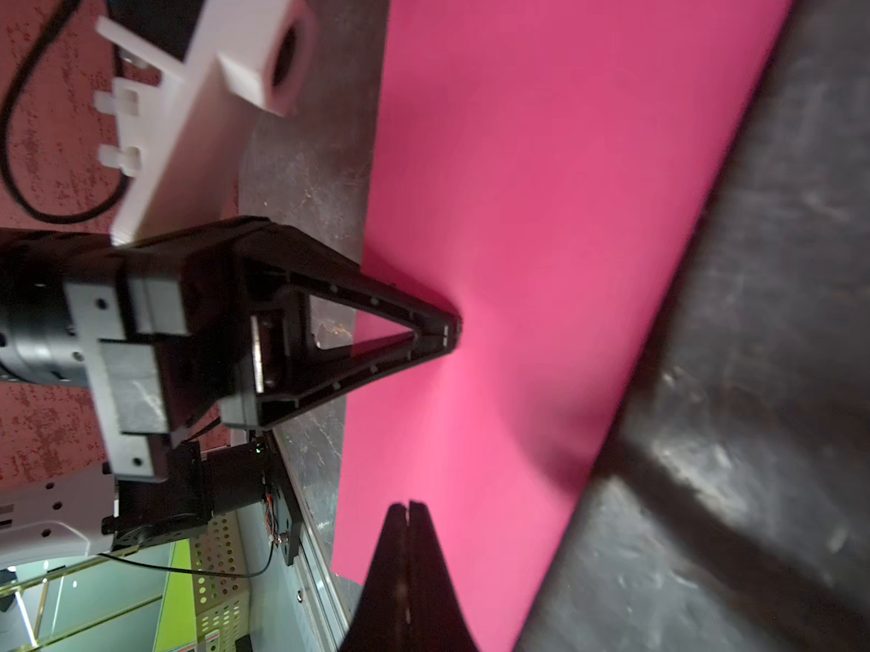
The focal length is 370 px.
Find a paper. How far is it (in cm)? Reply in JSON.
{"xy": [560, 111], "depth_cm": 9.0}
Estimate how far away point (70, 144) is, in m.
0.47
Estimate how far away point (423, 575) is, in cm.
6.8
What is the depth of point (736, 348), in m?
0.07
